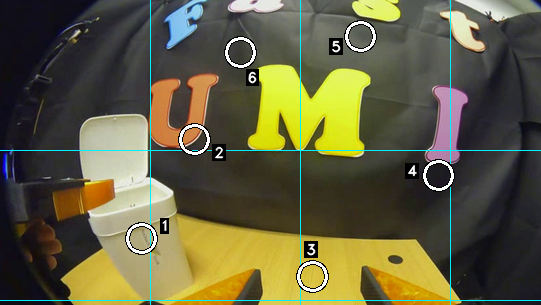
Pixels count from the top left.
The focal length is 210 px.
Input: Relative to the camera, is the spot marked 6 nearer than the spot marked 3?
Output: no
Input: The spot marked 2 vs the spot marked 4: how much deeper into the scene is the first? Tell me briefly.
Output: Close to 0.208 metres.
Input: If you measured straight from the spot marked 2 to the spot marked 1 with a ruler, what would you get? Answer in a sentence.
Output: That's roughly 0.496 metres.
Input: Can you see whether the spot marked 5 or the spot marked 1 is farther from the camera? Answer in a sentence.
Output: The spot marked 5 is the more distant one.
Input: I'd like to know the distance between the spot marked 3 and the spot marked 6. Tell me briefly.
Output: Roughly 0.869 metres.
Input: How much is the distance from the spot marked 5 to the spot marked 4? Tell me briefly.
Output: Roughly 0.644 metres in a straight line.
